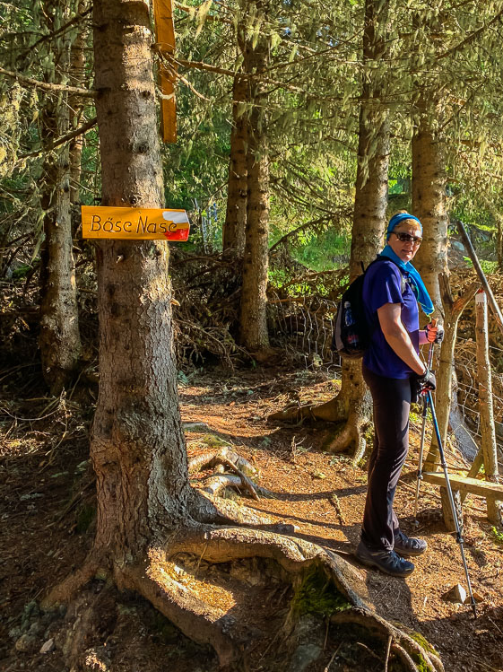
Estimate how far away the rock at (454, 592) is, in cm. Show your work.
Endpoints: (441, 596), (466, 596)
True size ~ 17.8 cm
Size in the image = 466 - 441 = 25 px
Focal length ~ 520 px
Distance = focal length * true size / size in the image = 520 * 17.8 / 25 = 370.2 cm
